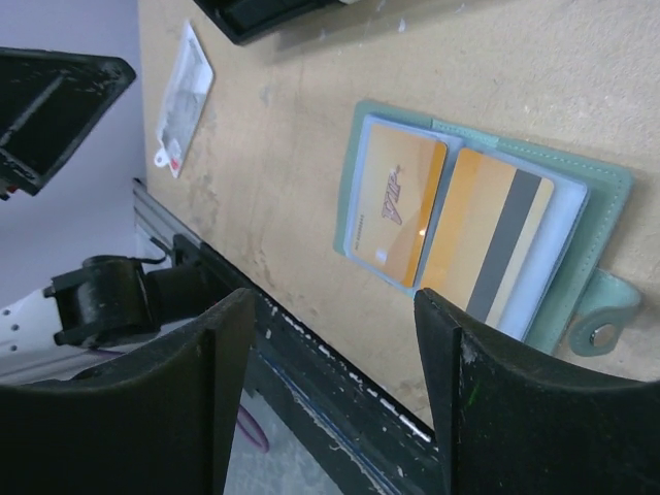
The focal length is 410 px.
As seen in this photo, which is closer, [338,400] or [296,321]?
[338,400]

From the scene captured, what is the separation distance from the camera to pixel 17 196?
1.864 feet

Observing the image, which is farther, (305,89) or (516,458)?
(305,89)

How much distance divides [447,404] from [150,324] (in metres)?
0.371

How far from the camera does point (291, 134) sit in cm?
32.2

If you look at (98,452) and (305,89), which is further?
(305,89)

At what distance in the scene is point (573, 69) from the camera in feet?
0.542

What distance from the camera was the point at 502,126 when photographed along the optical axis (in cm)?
19.2

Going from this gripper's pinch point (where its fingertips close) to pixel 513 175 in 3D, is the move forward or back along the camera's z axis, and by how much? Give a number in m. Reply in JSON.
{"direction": "forward", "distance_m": 0.029}

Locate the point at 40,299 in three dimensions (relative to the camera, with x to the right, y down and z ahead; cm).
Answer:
(-27.6, 4.3, 37.3)

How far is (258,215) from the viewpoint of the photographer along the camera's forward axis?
383 mm

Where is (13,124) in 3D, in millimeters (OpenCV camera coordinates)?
(-150, -60, 185)

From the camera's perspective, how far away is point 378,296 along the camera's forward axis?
0.908 feet

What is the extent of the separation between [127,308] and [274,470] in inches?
9.10

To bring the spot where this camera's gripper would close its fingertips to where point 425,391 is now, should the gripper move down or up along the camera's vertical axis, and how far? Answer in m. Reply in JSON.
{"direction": "down", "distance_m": 0.073}

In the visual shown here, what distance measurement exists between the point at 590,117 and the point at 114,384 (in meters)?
0.187

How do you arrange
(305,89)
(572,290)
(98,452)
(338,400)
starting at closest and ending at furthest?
(98,452), (572,290), (305,89), (338,400)

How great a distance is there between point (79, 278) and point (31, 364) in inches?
3.46

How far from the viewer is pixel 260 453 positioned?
1.494 feet

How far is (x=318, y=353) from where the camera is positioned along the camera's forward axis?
1.111ft

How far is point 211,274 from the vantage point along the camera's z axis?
46.3 cm

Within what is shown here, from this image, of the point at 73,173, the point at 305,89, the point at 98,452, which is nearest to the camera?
the point at 98,452

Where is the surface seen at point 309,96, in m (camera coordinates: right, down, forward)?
(-0.020, -0.115, 0.297)

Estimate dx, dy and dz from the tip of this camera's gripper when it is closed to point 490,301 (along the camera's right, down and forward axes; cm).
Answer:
(7.5, 0.8, 4.4)

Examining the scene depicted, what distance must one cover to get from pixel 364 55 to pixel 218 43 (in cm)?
20.6

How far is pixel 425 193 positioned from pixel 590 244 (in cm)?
8.4

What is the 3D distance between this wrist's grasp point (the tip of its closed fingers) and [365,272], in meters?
0.136
